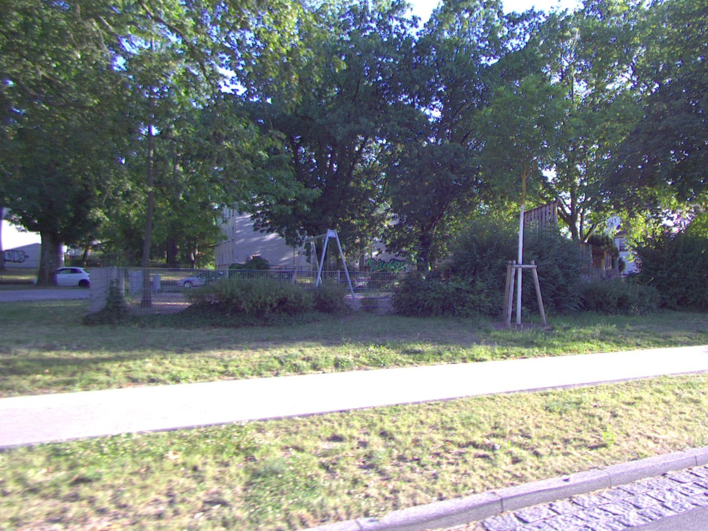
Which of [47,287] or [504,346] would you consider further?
[47,287]

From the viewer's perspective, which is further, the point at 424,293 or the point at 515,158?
the point at 424,293

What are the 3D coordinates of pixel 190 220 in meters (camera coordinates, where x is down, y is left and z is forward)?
(-1.24, 4.68, 14.71)

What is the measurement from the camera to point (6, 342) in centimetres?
726

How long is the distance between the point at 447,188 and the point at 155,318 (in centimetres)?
2028

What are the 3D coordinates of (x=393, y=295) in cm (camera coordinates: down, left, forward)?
(73, -100, 1212)

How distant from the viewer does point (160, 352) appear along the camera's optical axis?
6986 mm

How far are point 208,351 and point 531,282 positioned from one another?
6.62 meters

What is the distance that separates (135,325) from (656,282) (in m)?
14.7

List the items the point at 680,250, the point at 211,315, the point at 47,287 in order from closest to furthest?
the point at 211,315, the point at 680,250, the point at 47,287

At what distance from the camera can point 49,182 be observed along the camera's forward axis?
24348 mm

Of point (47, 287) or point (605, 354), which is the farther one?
point (47, 287)

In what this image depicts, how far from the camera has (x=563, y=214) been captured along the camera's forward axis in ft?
130

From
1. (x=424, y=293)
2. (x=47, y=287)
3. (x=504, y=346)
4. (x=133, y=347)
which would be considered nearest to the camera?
(x=133, y=347)

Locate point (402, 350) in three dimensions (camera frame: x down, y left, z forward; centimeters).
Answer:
(127, -76, 756)

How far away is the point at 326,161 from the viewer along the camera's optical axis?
29.7 metres

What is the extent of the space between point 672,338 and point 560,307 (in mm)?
3333

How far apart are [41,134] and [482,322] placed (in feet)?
32.4

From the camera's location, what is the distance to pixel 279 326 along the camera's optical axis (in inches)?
382

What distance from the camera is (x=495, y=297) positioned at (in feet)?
37.1

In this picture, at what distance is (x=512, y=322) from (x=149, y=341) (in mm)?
6186

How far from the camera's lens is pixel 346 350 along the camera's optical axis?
7.42 meters

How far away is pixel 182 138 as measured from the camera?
8.71 m
